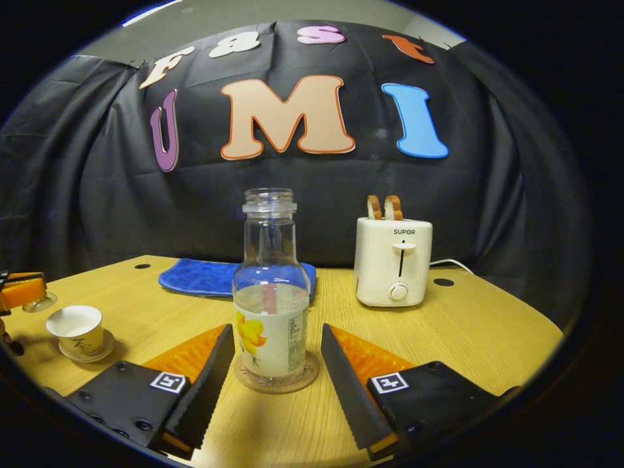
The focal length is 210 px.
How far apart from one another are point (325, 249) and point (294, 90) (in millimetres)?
528

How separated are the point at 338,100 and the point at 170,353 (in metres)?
0.636

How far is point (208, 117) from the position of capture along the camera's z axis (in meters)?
0.494

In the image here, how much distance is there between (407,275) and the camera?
0.967 feet

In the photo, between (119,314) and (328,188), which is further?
(328,188)

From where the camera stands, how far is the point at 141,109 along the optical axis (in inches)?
19.80

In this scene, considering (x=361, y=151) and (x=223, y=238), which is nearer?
(x=361, y=151)

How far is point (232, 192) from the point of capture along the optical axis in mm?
543

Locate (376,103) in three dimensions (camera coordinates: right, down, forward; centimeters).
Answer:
(19.1, -40.1, 44.0)

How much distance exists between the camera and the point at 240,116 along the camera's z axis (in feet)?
1.588

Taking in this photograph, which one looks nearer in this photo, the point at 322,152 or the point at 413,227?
the point at 413,227

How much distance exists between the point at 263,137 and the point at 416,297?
54.9 cm

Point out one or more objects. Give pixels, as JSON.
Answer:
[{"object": "clear glass water bottle", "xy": [271, 305]}, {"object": "white teacup", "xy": [76, 328]}]

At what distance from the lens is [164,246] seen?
0.617 m

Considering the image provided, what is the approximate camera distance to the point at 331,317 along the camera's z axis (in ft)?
0.978

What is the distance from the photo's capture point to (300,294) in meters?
0.138

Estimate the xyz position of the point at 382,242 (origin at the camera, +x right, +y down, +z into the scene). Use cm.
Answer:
(10.9, 1.3, 30.5)

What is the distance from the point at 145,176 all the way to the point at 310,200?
63.1 cm
